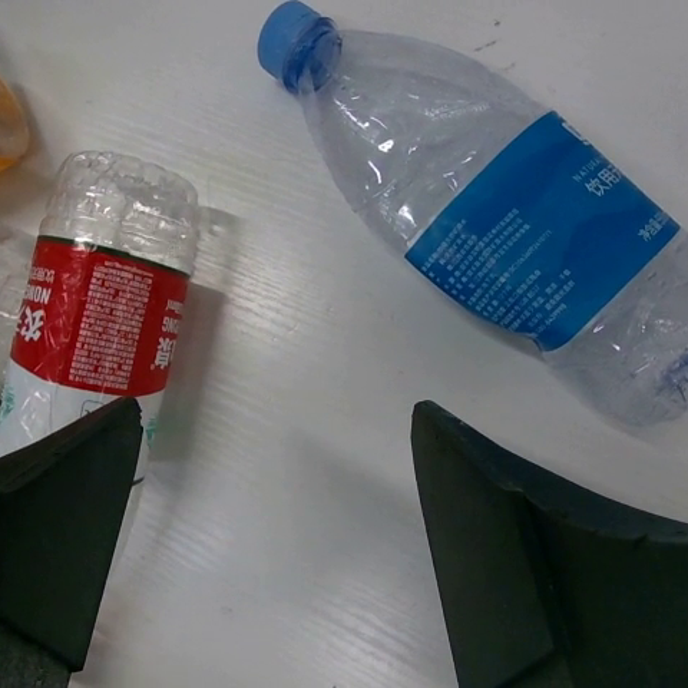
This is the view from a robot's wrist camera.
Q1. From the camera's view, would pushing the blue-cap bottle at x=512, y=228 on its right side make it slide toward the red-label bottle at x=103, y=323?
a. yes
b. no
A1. a. yes

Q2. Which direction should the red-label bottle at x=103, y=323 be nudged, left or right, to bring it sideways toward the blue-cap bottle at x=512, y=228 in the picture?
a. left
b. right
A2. b. right

